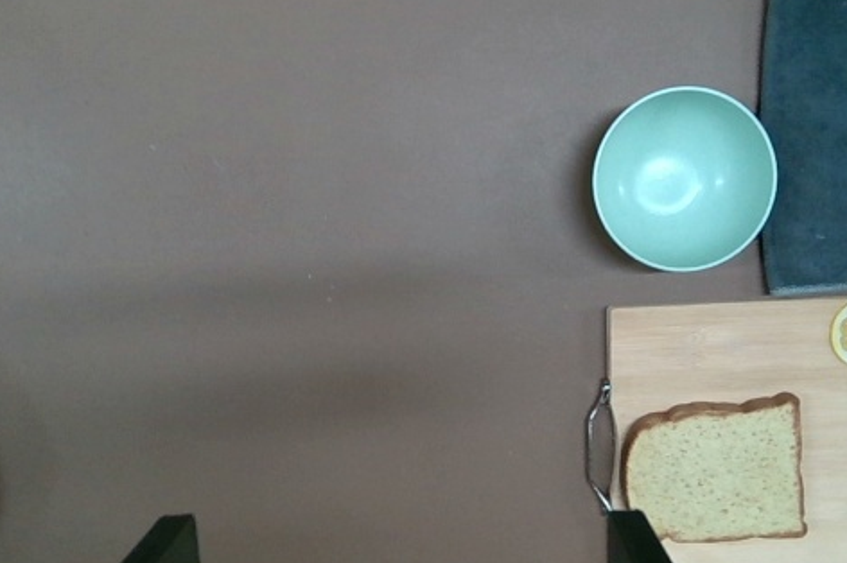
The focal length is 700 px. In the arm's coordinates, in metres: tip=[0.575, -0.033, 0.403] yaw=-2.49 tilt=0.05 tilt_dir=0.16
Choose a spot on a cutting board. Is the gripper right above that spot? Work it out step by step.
Cutting board: pixel (707, 352)
Where the gripper would land: (452, 296)
Offset right in the picture ≈ 0.204 m
Offset up in the picture ≈ -0.045 m
Picture right, in the arm's axes = (cos(yaw), sin(yaw)) = (cos(-2.49), sin(-2.49)) = (-0.795, -0.606)
Picture up, in the arm's axes = (-sin(yaw), cos(yaw)) = (0.606, -0.795)
Move = offset right × picture right + offset up × picture up = 0.204 × (-0.795, -0.606) + (-0.045) × (0.606, -0.795) = (-0.189, -0.088) m
New position = tip + move = (0.575, -0.033) + (-0.189, -0.088) = (0.386, -0.121) m
Distance to move = √((-0.189)² + (-0.088)²) = 0.208 m
Lined up (within 0.02 m)? 0.208 ≥ 0.02, so no
